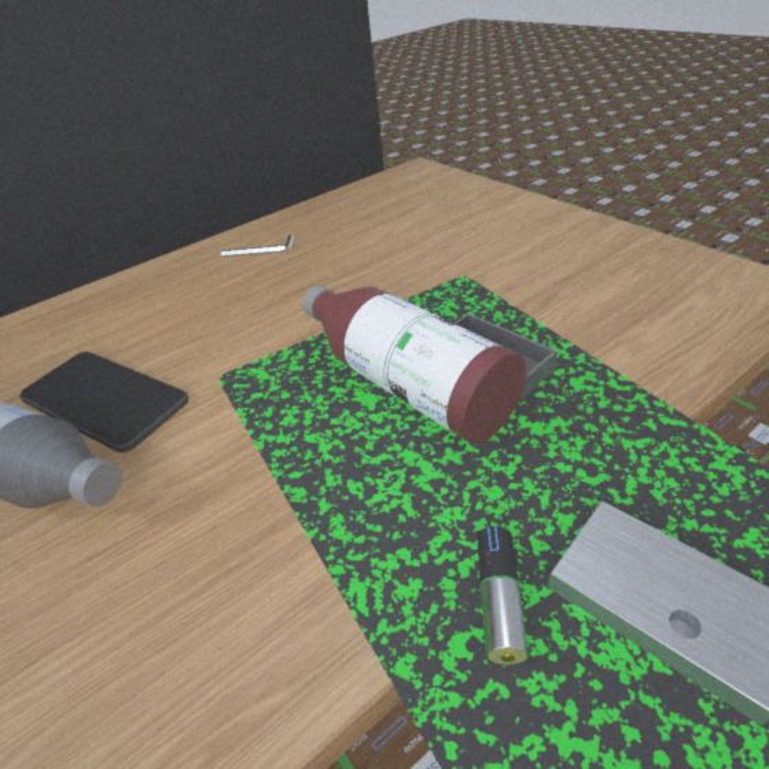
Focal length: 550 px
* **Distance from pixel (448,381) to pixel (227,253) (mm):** 411
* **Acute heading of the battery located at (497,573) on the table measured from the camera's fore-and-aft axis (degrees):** 8
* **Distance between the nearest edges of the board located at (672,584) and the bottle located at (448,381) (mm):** 91
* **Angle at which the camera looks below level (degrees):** 41
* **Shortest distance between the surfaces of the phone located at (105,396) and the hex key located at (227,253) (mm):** 204
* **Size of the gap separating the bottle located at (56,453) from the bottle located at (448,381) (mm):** 179
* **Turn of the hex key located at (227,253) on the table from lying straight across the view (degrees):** 1
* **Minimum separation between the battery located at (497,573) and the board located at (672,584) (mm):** 17
